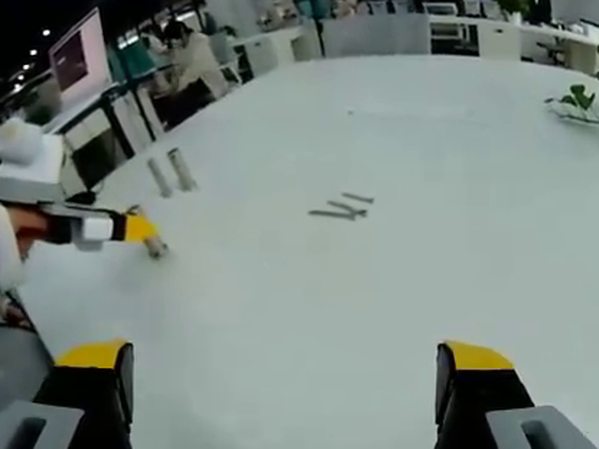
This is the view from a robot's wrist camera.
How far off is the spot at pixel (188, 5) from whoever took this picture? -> approx. 453 cm
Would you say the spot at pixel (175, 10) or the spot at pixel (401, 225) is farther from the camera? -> the spot at pixel (175, 10)
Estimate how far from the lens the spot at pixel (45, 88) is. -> approx. 320 cm
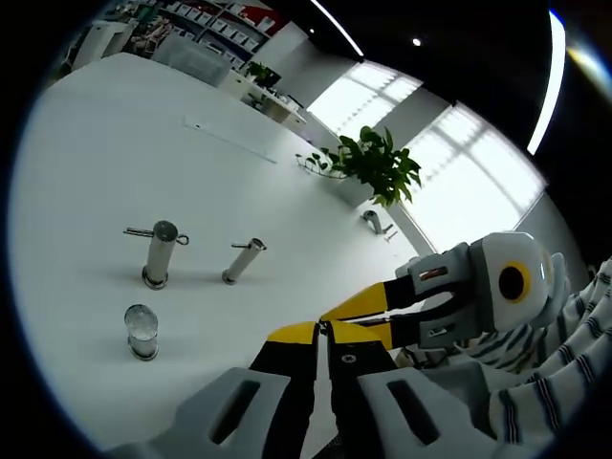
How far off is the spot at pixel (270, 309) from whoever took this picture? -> approx. 22 cm
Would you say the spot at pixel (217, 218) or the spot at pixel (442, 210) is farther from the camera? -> the spot at pixel (442, 210)
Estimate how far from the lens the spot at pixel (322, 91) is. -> approx. 350 cm
